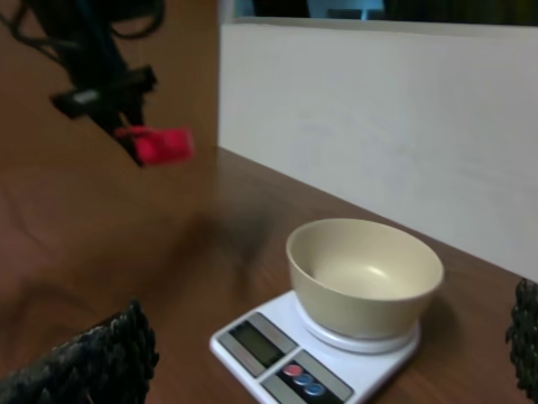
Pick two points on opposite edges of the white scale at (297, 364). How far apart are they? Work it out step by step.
Real size ~ 17.6 cm
Opposite edges: (220, 331), (387, 377)
Size in the image = sqrt((387 - 220)**2 + (377 - 331)**2) = 173 px
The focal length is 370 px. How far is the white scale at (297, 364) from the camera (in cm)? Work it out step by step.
Depth = focal length * real size / size in the image = 370 * 17.6 / 173 = 37.6 cm
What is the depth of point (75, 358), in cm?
7.2
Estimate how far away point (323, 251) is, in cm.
45.8
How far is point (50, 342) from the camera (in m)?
0.36
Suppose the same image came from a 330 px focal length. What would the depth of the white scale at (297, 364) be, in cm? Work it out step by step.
Depth = focal length * real size / size in the image = 330 * 17.6 / 173 = 33.6 cm
